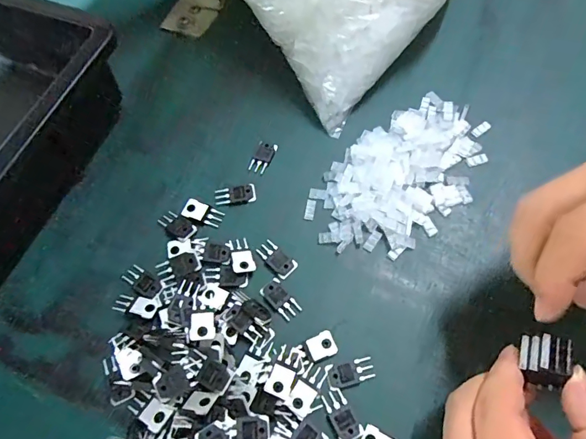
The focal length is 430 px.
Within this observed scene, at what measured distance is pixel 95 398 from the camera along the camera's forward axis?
0.279 metres

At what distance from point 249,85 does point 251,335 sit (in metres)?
0.219

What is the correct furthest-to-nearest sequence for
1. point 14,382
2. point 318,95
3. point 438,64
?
point 438,64 → point 318,95 → point 14,382

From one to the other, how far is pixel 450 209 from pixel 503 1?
2.595 feet

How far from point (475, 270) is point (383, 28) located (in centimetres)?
19.6

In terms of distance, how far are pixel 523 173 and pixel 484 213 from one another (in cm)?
5.7

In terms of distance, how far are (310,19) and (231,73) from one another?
0.091m

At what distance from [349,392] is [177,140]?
244mm

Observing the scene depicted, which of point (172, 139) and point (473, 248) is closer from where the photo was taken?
point (473, 248)

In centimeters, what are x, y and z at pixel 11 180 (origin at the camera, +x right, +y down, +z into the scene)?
(-23.1, -3.2, 35.2)

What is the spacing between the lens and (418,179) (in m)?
0.329

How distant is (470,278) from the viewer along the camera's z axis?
298mm

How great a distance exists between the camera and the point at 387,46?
0.343m

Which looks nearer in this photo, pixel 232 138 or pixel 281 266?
pixel 281 266

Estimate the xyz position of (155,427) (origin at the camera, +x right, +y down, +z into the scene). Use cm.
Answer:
(-8.0, 12.1, 24.8)

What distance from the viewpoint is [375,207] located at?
317mm

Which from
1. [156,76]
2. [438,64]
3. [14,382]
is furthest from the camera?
[438,64]

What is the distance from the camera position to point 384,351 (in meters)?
0.279

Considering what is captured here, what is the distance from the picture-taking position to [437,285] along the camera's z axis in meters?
0.296

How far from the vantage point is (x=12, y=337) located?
29.8 centimetres

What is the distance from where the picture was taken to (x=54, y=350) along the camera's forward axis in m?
0.293

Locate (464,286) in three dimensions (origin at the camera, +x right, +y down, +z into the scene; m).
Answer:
(0.119, 0.046, 0.295)

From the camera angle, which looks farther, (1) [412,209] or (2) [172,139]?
(2) [172,139]
